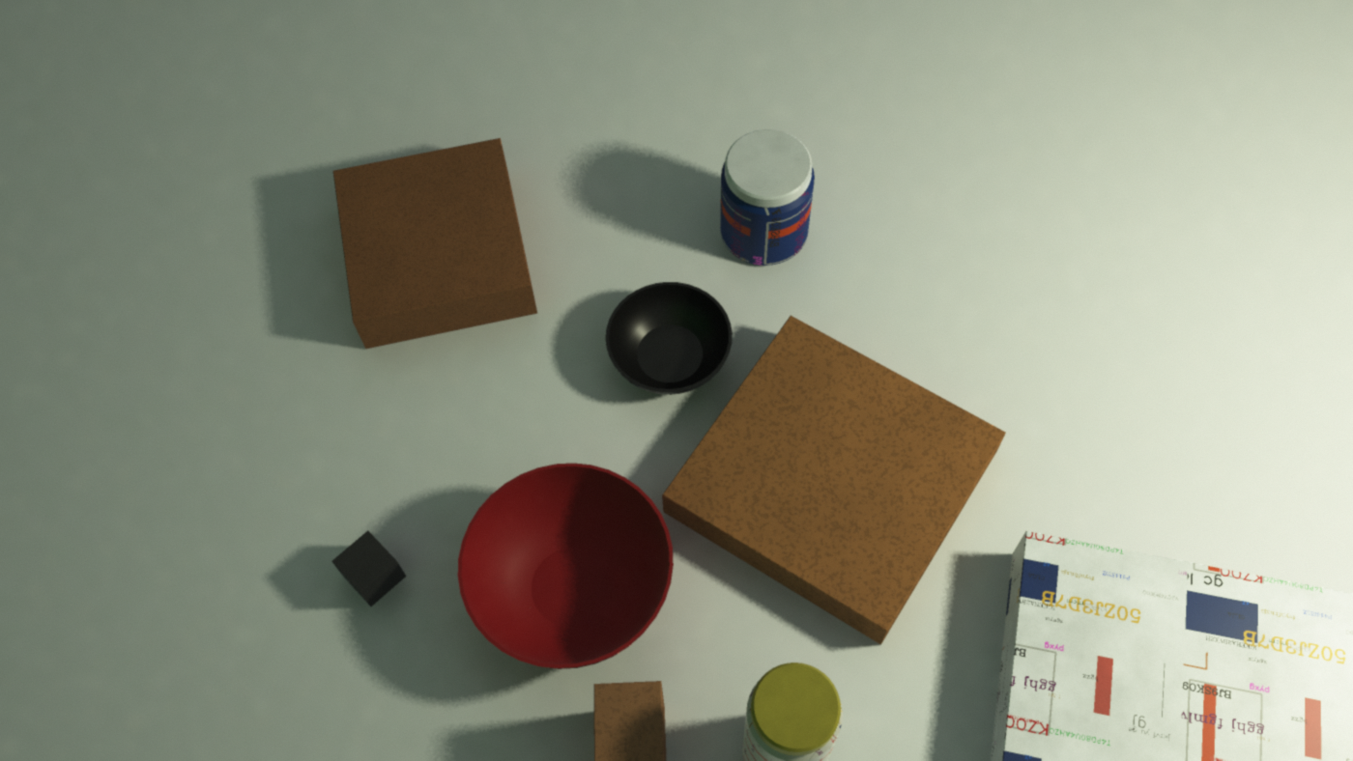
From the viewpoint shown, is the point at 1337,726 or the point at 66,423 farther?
the point at 66,423

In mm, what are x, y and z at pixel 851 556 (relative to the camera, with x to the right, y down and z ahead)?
(141, 142, 1049)

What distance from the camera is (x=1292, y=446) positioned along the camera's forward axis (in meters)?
1.128

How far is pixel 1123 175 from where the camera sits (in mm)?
1264

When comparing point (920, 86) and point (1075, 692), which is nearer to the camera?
point (1075, 692)

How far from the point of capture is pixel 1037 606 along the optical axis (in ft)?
3.318

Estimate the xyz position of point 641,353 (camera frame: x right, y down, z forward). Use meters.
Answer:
(-0.032, -0.024, 1.180)

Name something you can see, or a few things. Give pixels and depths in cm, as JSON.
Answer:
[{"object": "box", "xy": [833, 476], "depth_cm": 108.2}, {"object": "jar", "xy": [766, 197], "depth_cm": 113.1}]

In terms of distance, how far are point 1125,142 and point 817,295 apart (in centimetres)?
35.5

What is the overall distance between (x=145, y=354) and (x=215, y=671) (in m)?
0.315

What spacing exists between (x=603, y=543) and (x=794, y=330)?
25.0 centimetres

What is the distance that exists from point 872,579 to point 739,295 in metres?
0.308

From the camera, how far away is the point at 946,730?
3.354ft

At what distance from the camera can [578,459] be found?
1.137 m

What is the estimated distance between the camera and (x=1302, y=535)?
1.090 m

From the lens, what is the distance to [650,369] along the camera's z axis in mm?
1172

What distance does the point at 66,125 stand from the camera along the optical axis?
1.321 meters

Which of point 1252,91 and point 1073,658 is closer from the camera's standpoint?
point 1073,658
